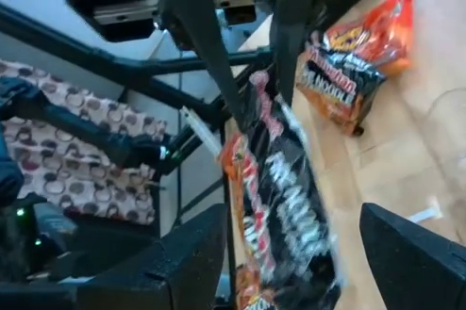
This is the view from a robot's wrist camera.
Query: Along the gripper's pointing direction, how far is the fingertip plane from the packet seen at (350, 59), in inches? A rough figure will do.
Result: 12 inches
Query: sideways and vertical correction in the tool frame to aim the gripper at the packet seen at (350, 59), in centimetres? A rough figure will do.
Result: right: 9 centimetres; up: 5 centimetres
